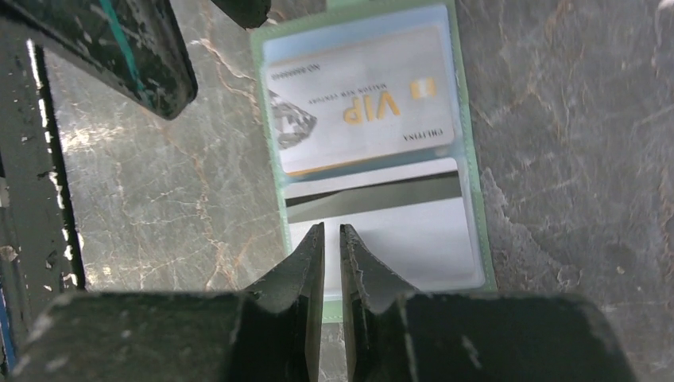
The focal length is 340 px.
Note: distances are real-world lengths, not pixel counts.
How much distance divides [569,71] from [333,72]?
111mm

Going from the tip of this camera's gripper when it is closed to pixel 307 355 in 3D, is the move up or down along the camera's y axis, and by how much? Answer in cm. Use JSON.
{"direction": "down", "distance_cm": 2.2}

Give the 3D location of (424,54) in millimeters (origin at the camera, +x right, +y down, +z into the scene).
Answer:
(42, -66, 163)

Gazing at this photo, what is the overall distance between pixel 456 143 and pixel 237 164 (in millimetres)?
117

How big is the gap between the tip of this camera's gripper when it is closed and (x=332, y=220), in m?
0.024

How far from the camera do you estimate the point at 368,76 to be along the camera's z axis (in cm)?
16.7

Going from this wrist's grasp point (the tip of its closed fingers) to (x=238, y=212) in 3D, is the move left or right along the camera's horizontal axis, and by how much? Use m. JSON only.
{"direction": "left", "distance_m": 0.053}

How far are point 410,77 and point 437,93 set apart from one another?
15 millimetres

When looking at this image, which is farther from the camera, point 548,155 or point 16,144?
point 16,144

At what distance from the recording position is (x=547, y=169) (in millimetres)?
164

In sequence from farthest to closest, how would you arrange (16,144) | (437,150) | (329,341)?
(16,144), (329,341), (437,150)

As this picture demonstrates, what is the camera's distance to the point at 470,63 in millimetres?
167

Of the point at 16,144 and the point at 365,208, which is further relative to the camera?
the point at 16,144

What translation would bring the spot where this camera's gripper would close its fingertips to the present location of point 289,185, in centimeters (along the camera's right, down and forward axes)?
(-2.2, -2.0, 2.6)

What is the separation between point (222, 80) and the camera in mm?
192

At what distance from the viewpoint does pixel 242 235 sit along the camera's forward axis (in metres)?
0.196

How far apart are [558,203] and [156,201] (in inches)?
8.59

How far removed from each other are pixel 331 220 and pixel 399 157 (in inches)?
1.79

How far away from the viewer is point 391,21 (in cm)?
17.1

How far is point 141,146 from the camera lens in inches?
8.03

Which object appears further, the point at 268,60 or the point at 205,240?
the point at 205,240

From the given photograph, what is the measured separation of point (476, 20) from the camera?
0.166 metres

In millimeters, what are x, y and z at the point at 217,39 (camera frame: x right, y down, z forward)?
(-66, -85, 191)

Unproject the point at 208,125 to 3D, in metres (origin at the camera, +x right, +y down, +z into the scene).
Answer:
(-0.072, -0.038, 0.195)

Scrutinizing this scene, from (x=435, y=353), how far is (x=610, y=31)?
192 mm

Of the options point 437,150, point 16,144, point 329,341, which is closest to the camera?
point 437,150

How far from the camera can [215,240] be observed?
19.9cm
